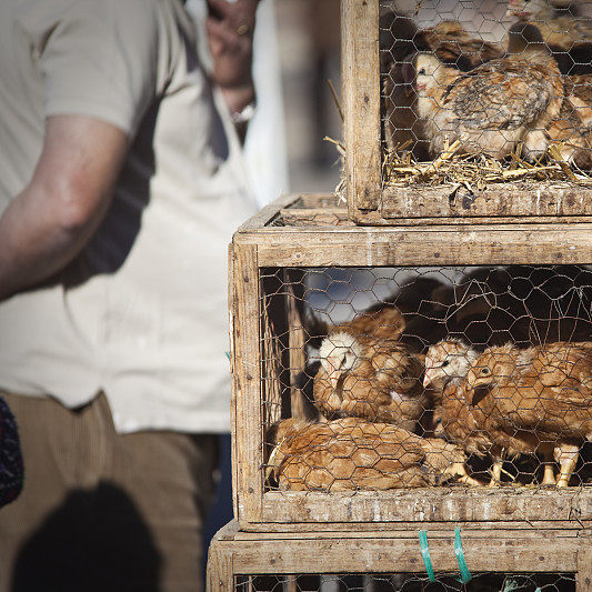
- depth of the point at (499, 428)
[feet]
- 5.5 ft.
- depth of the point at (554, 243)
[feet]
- 5.2 ft.
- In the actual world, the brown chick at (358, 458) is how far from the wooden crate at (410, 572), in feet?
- 0.5 ft.
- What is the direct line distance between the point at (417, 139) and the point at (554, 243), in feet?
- 0.9 ft.
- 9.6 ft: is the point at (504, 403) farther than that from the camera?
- No.
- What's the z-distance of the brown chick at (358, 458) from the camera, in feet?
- 5.4 ft.
